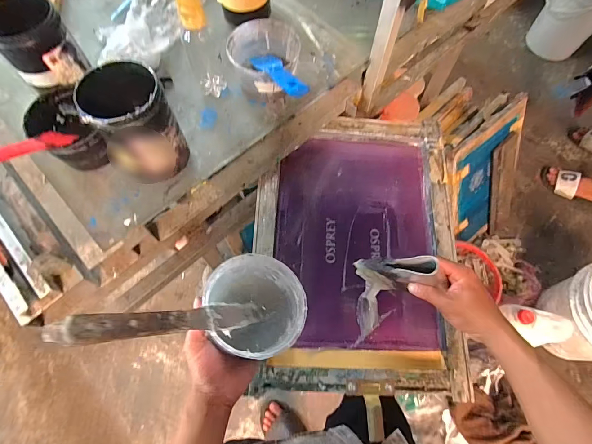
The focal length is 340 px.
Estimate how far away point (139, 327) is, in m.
0.360
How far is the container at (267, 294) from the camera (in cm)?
46.5
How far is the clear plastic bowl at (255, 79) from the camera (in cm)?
64.6
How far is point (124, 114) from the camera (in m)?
0.487
